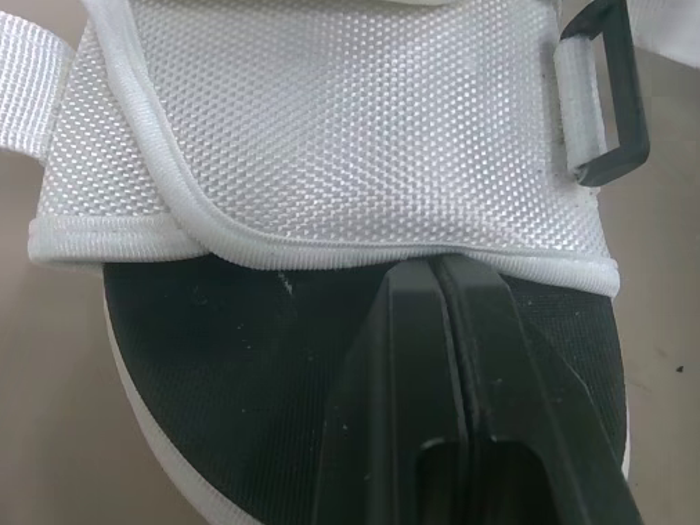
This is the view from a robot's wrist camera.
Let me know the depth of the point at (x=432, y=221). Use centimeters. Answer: 9.1 centimetres
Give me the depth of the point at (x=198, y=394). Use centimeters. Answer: 9.2 centimetres
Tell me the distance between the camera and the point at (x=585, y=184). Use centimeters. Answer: 10.1 centimetres
